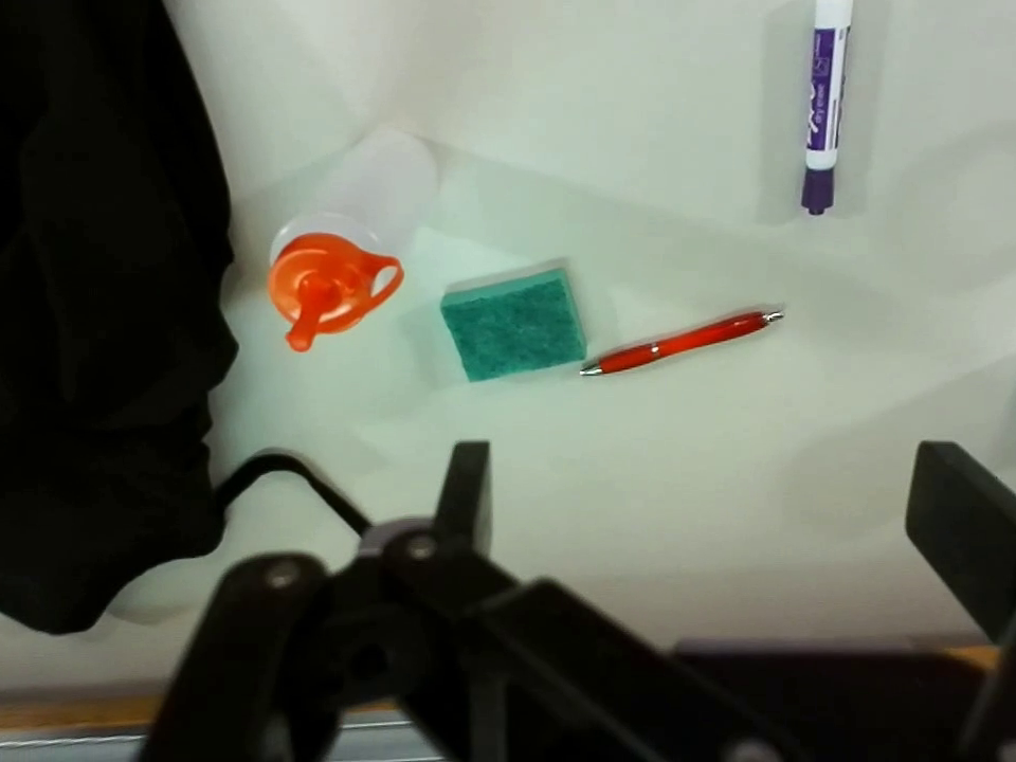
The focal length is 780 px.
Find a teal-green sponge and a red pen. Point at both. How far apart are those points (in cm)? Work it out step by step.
Teal-green sponge: at (510, 319), depth ~ 49.5 cm
Red pen: at (745, 324), depth ~ 50.1 cm
Offset in the image plane ~ 15.1 cm
Depth offset = 50.1 - 49.5 = 0.6 cm
Distance = sqrt(offset in the image plane**2 + depth offset**2) = sqrt(15.1**2 + 0.6**2) = 15.1 cm
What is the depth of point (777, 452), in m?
0.560
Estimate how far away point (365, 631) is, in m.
0.112
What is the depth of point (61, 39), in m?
0.374
